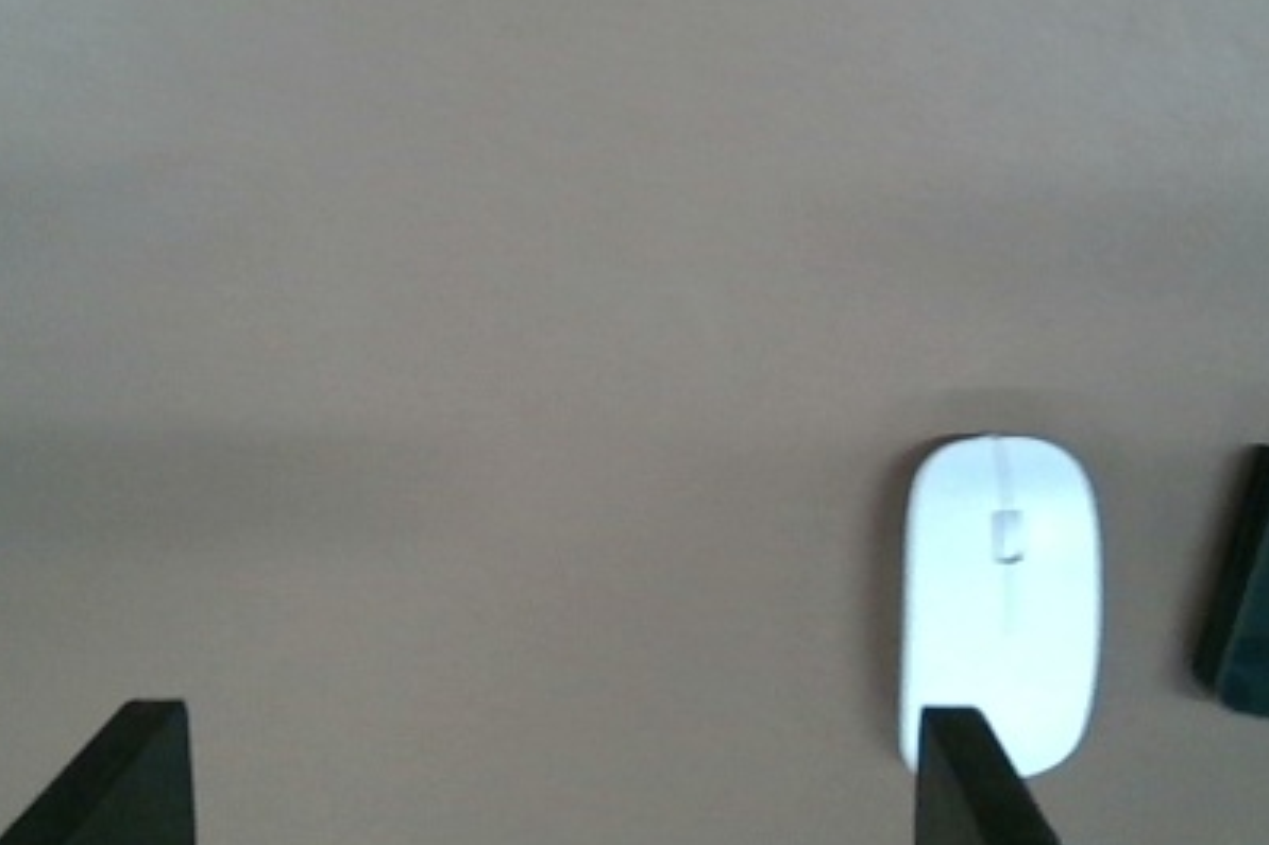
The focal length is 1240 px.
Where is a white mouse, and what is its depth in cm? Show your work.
Position in the image: (999, 514)
Edges: (903, 601), (1097, 606)
Size in pixels = √((1097 − 903)² + (606 − 601)²) = 194 px
Physical size ≈ 5.6 cm
Depth = focal length × physical size / size in pixels = 1240 × 5.6 / 194 = 35.8 cm
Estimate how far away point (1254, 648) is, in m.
0.371
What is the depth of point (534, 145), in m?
0.356
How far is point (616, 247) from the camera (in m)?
0.361
